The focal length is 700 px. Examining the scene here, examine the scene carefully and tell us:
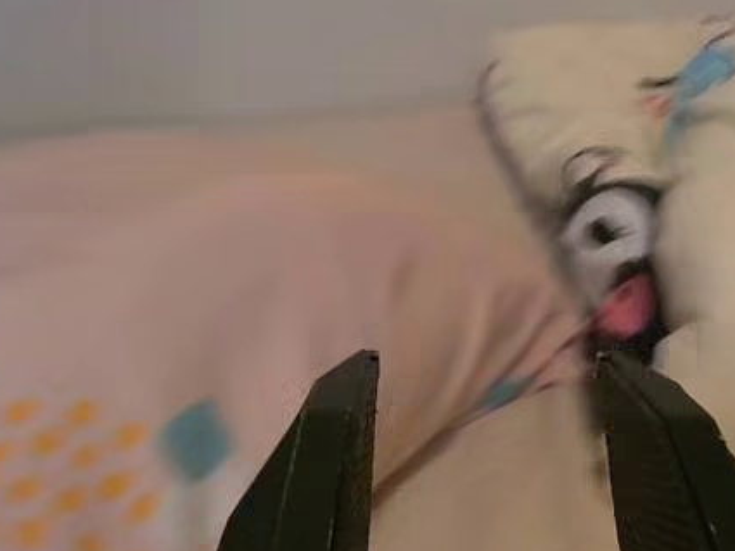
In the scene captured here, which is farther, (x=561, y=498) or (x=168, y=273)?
(x=561, y=498)

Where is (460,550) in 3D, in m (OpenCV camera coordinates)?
(0.036, 0.107, 0.269)

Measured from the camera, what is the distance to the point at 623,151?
42.5 cm

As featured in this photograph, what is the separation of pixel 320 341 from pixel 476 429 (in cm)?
10.8

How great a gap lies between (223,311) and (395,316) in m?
0.068

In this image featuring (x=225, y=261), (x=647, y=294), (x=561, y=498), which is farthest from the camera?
(x=647, y=294)

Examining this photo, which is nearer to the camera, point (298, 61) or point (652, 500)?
point (652, 500)

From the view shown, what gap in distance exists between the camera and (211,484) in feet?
0.725

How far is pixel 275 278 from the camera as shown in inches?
10.18

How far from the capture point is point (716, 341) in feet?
0.832

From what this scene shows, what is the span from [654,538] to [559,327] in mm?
322

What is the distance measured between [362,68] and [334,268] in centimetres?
58.5

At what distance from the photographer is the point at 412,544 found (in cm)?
27.3

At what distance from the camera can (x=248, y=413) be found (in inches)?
9.05

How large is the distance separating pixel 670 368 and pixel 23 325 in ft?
0.736

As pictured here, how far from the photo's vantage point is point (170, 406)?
22.1cm

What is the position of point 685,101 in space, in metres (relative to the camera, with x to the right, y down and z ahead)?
(0.193, -0.106, 0.412)

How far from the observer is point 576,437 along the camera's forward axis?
0.303m

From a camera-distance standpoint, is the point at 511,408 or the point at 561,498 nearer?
the point at 561,498

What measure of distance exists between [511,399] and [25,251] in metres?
0.229

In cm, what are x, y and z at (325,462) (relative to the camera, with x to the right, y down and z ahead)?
(-0.5, 2.1, 8.1)

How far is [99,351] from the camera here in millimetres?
223

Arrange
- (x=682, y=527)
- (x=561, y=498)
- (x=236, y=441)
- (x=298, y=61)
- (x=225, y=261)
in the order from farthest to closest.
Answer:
(x=298, y=61), (x=561, y=498), (x=225, y=261), (x=236, y=441), (x=682, y=527)
